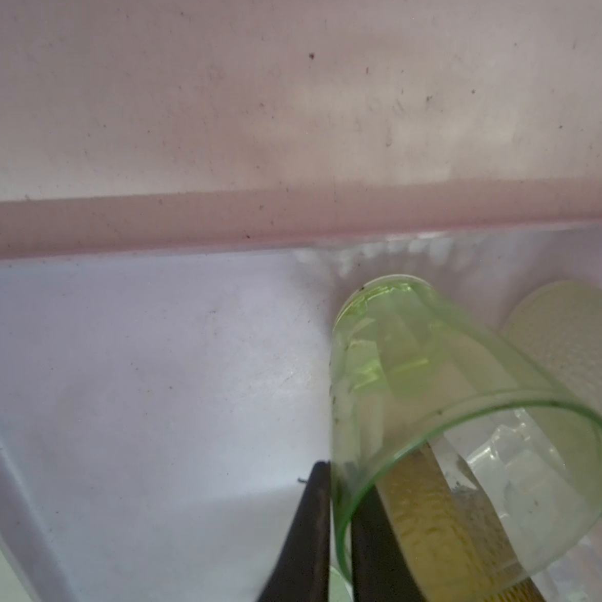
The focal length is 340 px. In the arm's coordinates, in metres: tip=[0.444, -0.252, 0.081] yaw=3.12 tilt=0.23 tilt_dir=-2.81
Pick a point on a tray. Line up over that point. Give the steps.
Tray: at (116, 387)
Where the gripper would land: (307, 358)
Offset right in the image ≈ -0.076 m
Offset up in the image ≈ -0.002 m
Image right, in the arm's axes = (cos(yaw), sin(yaw)) = (cos(3.12), sin(3.12)) = (-1.000, 0.022)
Image up, in the arm's axes = (-sin(yaw), cos(yaw)) = (-0.022, -1.000)
Move = offset right × image right + offset up × image up = -0.076 × (-1.000, 0.022) + (-0.002) × (-0.022, -1.000) = (0.076, 0.000) m
New position = tip + move = (0.444, -0.252) + (0.076, 0.000) = (0.520, -0.252) m
Length of the move = √(0.076² + 0.000²) = 0.076 m
Lined up before moving (within 0.02 m)? 0.076 ≥ 0.02, so no
